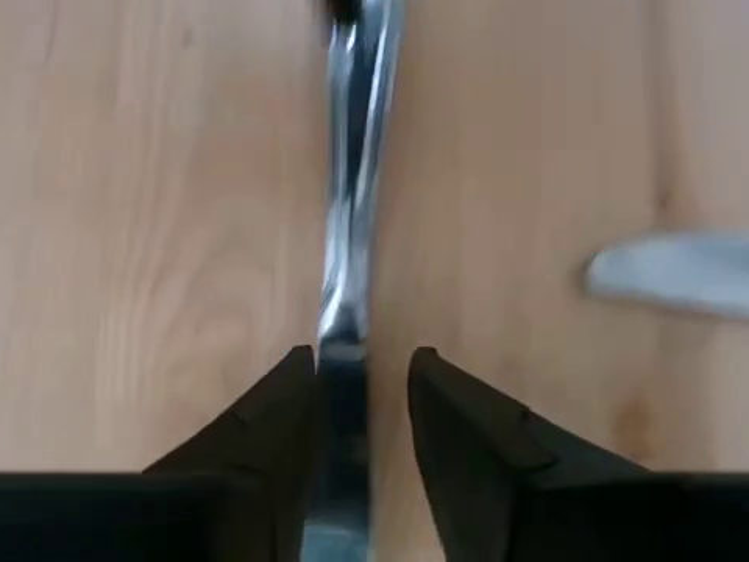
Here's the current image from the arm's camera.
**For the silver knife at (727, 273), give the up-or-down offset from the gripper's boresight in the wrist image.**
A correction of 0.018 m up.

**To get my fingers lined up with the silver knife at (727, 273), which way and how far do I move sideways?**
0.086 m to the right, roughly.

**What distance separates the silver knife at (727, 273) from the camera?**
It's roughly 0.118 m from the lens.

